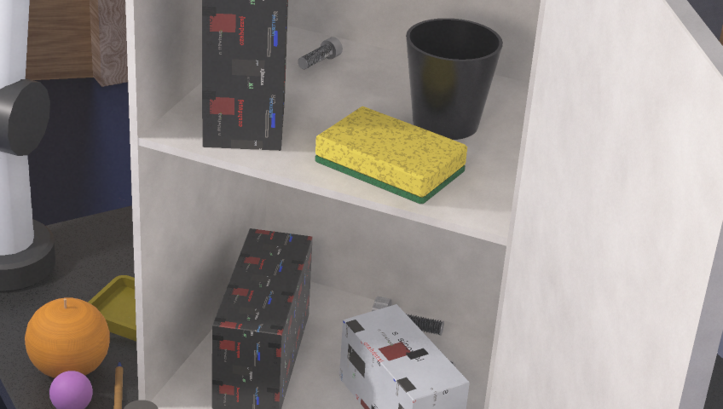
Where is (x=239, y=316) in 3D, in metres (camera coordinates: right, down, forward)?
(-0.113, 0.103, 1.303)

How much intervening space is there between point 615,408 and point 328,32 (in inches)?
24.34

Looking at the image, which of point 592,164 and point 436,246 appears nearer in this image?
point 592,164

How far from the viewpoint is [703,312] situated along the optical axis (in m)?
0.714

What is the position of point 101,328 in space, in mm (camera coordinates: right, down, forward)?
(-249, 119, 1359)

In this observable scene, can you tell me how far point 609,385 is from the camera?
861 mm

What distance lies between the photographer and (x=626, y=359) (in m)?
0.829

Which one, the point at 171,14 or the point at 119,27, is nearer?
the point at 171,14

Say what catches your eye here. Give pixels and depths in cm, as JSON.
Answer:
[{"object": "box", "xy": [397, 365], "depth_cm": 130.0}, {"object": "ball", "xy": [71, 390], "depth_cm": 131.4}]

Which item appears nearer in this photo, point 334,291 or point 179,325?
point 179,325

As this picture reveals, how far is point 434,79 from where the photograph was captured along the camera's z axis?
1173 millimetres

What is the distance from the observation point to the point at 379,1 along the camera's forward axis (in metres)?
1.328

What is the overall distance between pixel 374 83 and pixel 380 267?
0.261 metres

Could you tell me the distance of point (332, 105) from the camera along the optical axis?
4.099 ft

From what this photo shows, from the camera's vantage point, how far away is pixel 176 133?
1.192 meters

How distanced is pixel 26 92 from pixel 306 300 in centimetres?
34.7

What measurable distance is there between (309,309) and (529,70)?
0.363m

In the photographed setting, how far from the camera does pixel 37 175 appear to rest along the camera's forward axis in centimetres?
337.6
